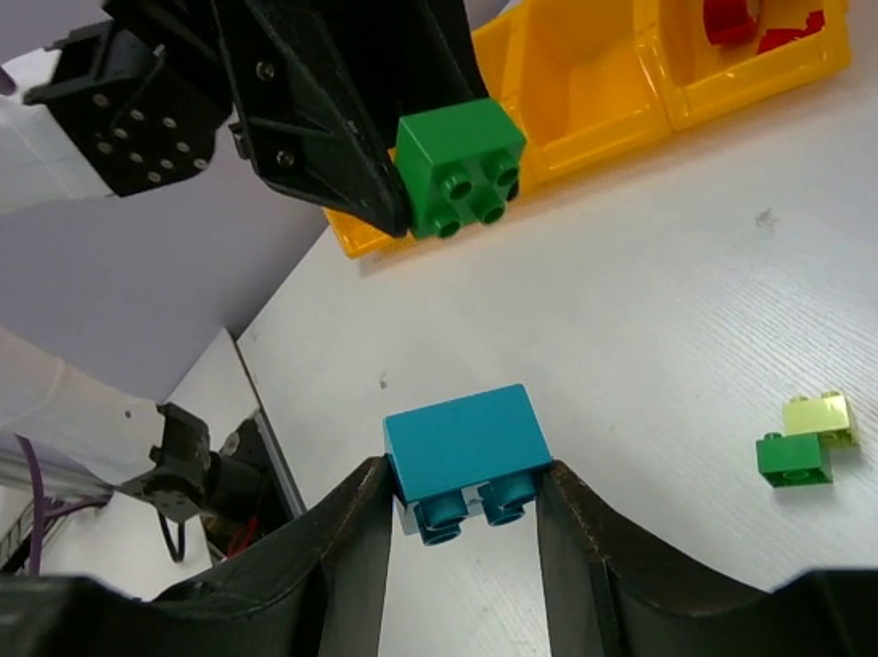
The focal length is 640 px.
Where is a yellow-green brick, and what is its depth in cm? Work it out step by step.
Location: (825, 416)
Edges: (820, 395), (820, 439)
Size in pixels = 439 - 395 = 44 px
Actual size ≈ 2.4 cm
Depth = focal length * actual size / size in pixels = 640 * 2.4 / 44 = 34.9 cm
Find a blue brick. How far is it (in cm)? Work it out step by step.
Location: (467, 453)
Edges: (399, 482), (546, 446)
Size in pixels = sqrt((546 - 399)^2 + (482 - 446)^2) = 151 px
Actual size ≈ 3.1 cm
Depth = focal length * actual size / size in pixels = 640 * 3.1 / 151 = 13.1 cm
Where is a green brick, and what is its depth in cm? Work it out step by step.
Location: (460, 151)
Edges: (404, 181), (522, 155)
Size in pixels = sqrt((522 - 404)^2 + (181 - 155)^2) = 121 px
Actual size ≈ 3.6 cm
Depth = focal length * actual size / size in pixels = 640 * 3.6 / 121 = 19.0 cm
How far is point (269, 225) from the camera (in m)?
0.799
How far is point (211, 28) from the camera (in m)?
0.277
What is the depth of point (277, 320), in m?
0.789
